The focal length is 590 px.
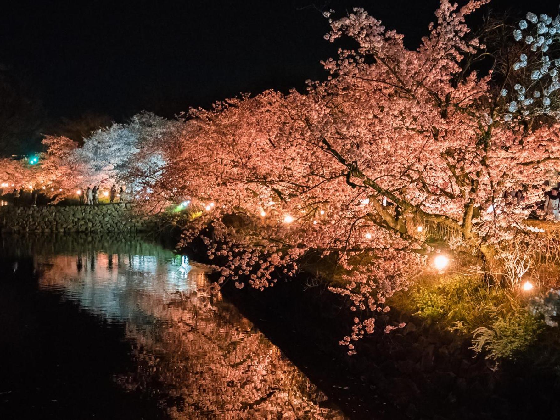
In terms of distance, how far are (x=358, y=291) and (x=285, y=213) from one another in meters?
6.16

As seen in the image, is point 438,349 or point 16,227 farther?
point 16,227

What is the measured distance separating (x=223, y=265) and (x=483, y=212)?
1179 cm

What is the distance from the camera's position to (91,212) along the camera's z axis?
36.6 m

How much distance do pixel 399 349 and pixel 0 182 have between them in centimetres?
5105

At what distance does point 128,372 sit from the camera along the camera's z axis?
9.88 m

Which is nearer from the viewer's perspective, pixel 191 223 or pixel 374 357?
pixel 374 357

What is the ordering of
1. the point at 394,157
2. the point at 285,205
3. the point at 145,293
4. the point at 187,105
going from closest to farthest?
the point at 394,157 < the point at 285,205 < the point at 145,293 < the point at 187,105

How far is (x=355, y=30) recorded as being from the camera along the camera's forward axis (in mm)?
10024

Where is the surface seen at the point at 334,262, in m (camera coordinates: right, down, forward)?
(1.27, 1.22, 13.79)

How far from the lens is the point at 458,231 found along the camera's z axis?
10.9 m

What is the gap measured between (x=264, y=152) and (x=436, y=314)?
23.8 ft

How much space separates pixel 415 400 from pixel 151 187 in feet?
42.2

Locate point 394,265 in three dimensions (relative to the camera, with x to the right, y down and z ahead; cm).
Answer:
(191, 92, 986)

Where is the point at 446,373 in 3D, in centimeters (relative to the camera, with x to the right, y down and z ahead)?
(220, 216, 781)

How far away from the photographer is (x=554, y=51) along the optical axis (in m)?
10.7

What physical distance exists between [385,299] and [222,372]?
10.1 feet

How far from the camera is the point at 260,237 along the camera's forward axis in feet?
43.8

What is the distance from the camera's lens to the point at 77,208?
1435 inches

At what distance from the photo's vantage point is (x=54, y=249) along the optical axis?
28.1 meters

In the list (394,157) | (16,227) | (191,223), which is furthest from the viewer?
(16,227)

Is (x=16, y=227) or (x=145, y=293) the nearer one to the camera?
(x=145, y=293)

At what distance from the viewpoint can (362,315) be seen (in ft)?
33.6
